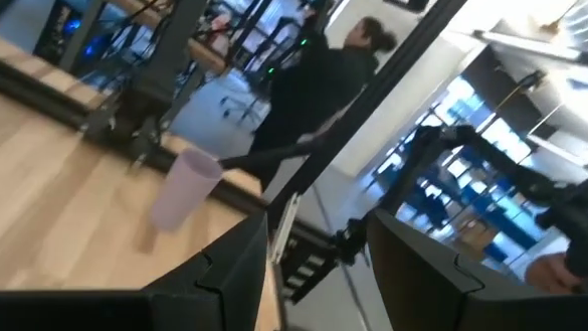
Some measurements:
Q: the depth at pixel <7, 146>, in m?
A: around 0.471 m
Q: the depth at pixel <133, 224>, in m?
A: around 0.508 m
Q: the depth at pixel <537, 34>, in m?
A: around 2.794 m
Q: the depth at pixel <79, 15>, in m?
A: around 2.088 m
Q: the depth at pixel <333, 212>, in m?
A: around 3.671 m
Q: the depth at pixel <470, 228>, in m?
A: around 4.510 m
